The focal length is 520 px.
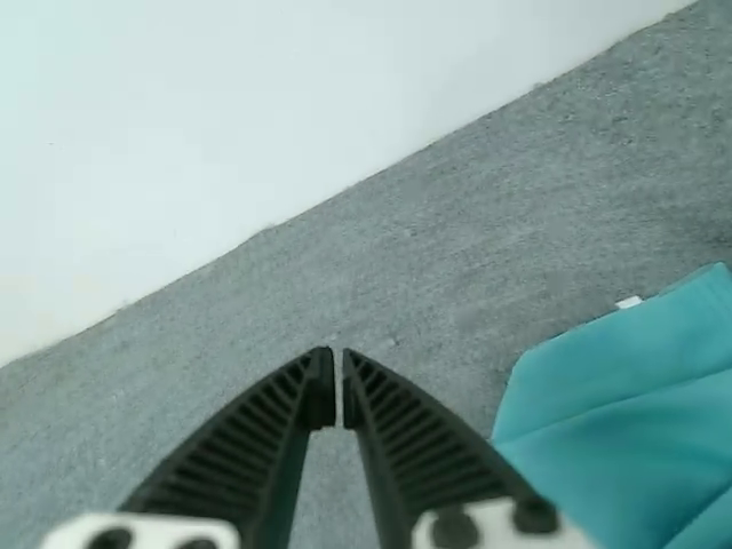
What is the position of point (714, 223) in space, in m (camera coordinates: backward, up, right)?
(-0.354, 0.036, 0.240)

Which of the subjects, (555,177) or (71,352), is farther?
(71,352)

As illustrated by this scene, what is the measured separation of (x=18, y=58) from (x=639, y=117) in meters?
0.505

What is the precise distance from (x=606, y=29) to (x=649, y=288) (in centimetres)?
29.5

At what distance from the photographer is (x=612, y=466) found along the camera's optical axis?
11.12 inches

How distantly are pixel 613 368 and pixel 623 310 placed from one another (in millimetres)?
42

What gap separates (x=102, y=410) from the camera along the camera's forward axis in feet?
1.586

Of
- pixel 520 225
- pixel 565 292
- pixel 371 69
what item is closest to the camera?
pixel 565 292

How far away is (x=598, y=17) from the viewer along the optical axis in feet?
1.612

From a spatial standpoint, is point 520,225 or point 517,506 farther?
point 520,225

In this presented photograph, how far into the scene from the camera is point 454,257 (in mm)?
426

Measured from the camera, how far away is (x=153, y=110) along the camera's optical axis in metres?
0.451

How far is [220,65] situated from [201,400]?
0.286m

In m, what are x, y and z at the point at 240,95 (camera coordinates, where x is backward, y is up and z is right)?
(-0.460, 0.160, -0.109)

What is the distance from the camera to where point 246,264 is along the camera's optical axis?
1.740 ft

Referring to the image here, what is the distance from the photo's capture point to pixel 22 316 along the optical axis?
1.822 ft

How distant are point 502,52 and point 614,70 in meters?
0.105

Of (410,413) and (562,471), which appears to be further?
(562,471)

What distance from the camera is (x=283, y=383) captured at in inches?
4.65

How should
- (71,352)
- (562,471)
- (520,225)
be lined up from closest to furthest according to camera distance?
1. (562,471)
2. (520,225)
3. (71,352)

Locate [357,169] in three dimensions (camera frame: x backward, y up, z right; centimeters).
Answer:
(-53.6, 11.0, -0.7)

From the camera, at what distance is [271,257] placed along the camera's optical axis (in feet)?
1.708

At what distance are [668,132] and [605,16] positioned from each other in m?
0.152
